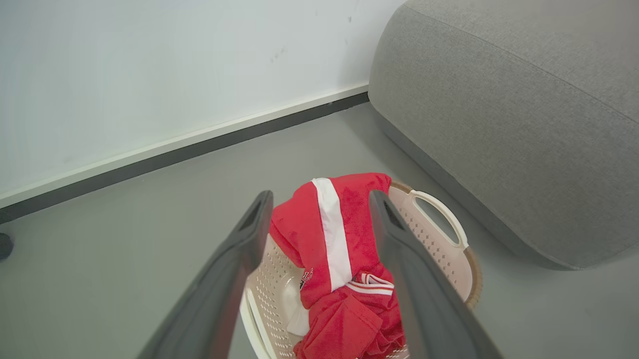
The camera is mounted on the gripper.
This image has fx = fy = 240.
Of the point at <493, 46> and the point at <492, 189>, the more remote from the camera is the point at <492, 189>.
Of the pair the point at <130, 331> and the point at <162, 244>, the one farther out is the point at <162, 244>.
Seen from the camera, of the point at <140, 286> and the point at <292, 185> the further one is the point at <292, 185>.
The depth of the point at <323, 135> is 696 mm.
